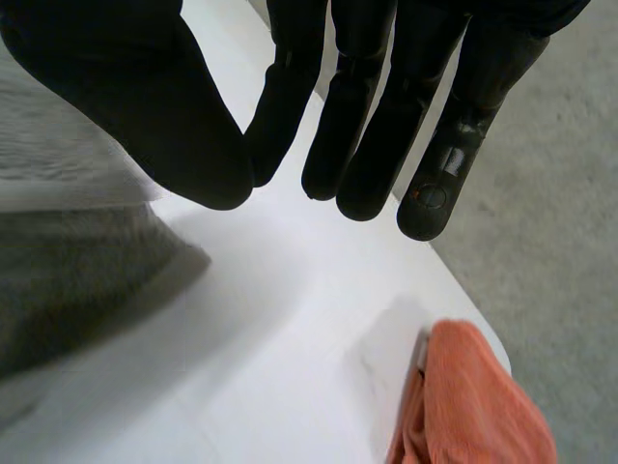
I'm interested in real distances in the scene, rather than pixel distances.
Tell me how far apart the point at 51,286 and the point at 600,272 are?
690 mm

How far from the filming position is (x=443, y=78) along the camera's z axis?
0.586m

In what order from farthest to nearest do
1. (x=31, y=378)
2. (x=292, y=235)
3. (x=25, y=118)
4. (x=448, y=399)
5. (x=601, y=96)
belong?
(x=601, y=96) → (x=292, y=235) → (x=448, y=399) → (x=25, y=118) → (x=31, y=378)

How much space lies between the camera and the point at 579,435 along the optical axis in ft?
2.128

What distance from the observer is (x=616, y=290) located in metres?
0.568

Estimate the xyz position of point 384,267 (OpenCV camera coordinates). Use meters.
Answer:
(0.097, 0.047, 0.469)

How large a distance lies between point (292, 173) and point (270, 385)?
0.243 m

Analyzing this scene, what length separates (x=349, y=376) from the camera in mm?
304

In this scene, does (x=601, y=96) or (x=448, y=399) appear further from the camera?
(x=601, y=96)

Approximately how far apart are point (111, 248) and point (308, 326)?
15.7cm

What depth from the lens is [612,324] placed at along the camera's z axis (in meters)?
0.582

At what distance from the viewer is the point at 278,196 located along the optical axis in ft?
1.245

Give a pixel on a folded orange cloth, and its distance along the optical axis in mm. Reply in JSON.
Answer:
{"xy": [474, 407], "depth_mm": 292}

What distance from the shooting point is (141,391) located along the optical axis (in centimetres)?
18.7

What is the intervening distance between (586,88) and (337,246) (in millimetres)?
427

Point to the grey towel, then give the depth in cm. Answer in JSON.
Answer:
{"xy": [68, 280], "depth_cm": 19.0}

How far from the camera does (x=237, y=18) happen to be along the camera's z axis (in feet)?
1.918

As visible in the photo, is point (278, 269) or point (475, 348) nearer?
point (278, 269)

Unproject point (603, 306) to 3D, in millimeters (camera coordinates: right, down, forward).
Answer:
(459, 121, 582)
